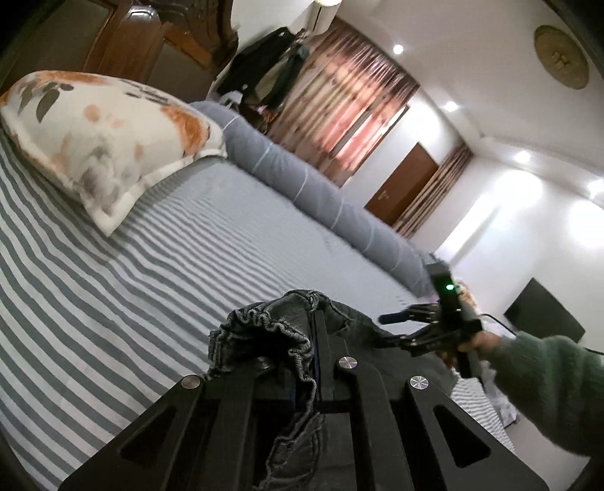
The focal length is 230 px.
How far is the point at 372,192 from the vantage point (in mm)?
3641

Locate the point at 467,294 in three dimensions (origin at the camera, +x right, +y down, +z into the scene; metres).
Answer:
(1.847, 0.444, 2.127)

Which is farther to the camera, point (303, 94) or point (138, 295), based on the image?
point (303, 94)

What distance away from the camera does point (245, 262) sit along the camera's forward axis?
342 millimetres

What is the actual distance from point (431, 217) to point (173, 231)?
4.240 metres

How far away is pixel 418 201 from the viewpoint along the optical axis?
364.2cm

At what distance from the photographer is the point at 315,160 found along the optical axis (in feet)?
10.694

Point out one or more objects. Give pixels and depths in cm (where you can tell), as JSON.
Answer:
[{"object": "dark grey denim pants", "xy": [276, 332], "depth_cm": 9.8}, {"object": "floral pillow", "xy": [106, 140]}, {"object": "long grey bolster", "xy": [325, 185], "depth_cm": 93.3}]

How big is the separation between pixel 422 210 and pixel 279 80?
10.494ft

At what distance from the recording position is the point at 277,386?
0.073 m

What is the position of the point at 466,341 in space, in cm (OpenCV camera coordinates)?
(23.8, 12.7, 26.2)

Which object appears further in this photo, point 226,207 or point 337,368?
point 226,207

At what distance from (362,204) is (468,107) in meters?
2.491

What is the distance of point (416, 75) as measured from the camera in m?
2.505

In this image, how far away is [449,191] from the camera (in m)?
3.552

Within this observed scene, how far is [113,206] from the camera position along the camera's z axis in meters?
0.160

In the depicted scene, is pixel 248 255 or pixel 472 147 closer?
pixel 248 255

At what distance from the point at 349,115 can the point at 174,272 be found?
11.625 ft
